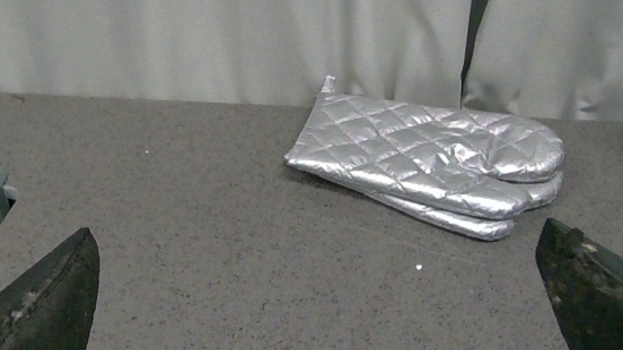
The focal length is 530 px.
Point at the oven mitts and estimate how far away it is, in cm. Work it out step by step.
Location: (434, 157)
Endpoints: (300, 135), (558, 190)
Size in the image = sqrt((558 - 300)**2 + (190 - 135)**2) = 264 px
Physical size ~ 25.5 cm
Distance from the camera = focal length * physical size / size in the image = 530 * 25.5 / 264 = 51.2 cm
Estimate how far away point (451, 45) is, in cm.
59.1
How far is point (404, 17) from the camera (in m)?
0.590
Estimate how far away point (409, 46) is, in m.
0.602
